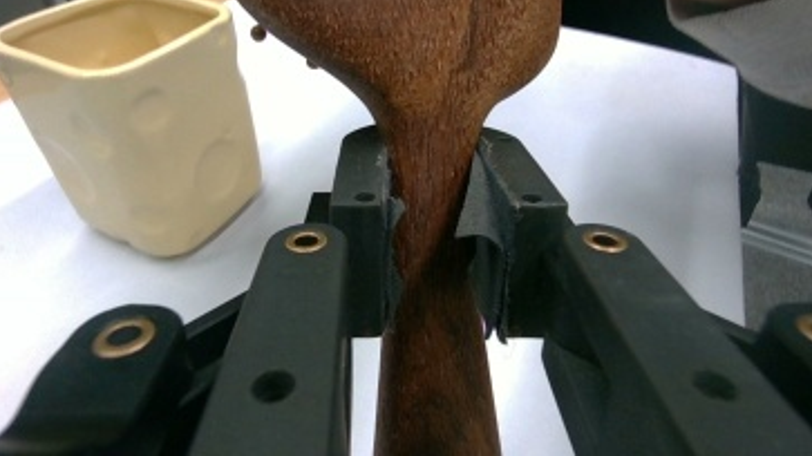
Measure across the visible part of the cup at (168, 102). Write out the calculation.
Physical size ≈ 9.8 cm
Endpoints: (50, 162), (236, 69)
Apparent size = √((236 - 50)² + (162 - 69)²) = 208 px
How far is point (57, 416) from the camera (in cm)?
4.9
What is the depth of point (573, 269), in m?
0.07
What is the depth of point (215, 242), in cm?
26.6
